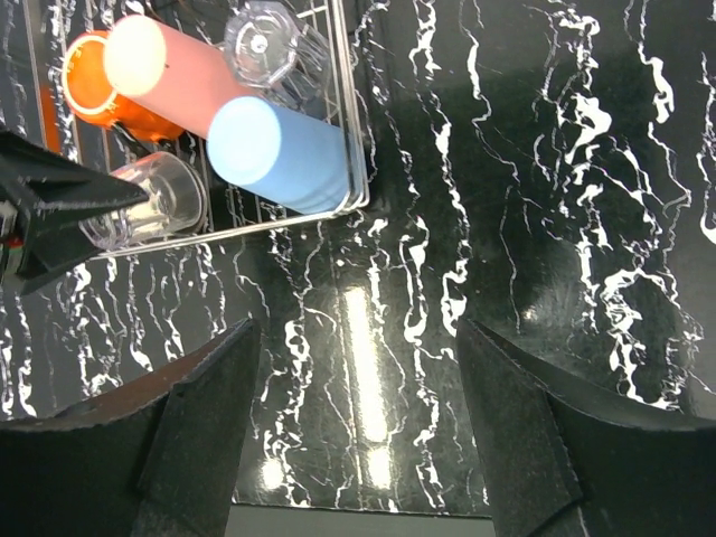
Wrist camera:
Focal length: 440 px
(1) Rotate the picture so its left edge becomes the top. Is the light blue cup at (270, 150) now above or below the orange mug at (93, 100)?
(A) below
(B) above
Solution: (A) below
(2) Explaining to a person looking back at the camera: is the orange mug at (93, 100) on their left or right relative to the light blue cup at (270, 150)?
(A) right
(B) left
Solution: (A) right
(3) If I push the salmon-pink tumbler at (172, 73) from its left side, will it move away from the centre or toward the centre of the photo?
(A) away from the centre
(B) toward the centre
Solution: (B) toward the centre
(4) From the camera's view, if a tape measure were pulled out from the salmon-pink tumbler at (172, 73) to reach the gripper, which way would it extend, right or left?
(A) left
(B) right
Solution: (B) right
